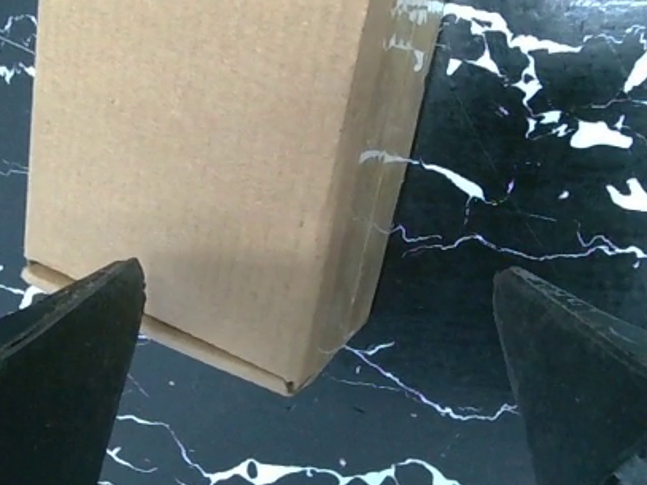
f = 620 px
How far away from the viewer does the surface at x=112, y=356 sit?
12.9 centimeters
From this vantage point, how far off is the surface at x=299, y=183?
13.8 centimeters
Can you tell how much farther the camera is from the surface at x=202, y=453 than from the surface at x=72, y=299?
12.8 centimeters
